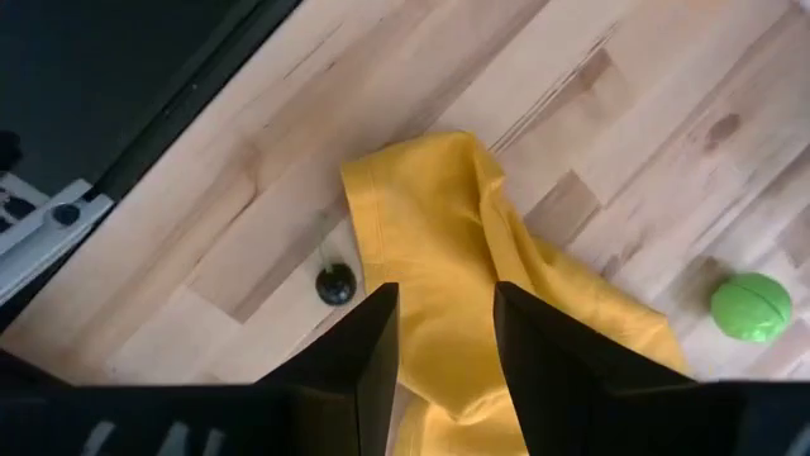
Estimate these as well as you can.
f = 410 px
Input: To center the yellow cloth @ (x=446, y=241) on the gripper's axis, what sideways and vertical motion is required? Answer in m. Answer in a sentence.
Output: In the gripper's own frame, pointing the fingers straight at the yellow cloth @ (x=446, y=241) calls for a shift of 0.009 m to the right and 0.038 m down.
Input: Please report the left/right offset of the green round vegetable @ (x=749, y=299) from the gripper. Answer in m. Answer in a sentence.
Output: Lining my fingers up with the green round vegetable @ (x=749, y=299) takes a sideways move of 0.234 m to the right.
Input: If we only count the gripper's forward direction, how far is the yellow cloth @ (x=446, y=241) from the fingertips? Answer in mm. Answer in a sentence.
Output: The axial distance from the jaws to the yellow cloth @ (x=446, y=241) is 133 mm.
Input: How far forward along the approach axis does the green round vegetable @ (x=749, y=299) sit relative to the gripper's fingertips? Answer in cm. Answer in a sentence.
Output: In the pointing direction, the distance still to close between the jaws and the green round vegetable @ (x=749, y=299) is 16.5 cm.
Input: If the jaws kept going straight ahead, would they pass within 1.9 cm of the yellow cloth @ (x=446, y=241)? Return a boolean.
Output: false
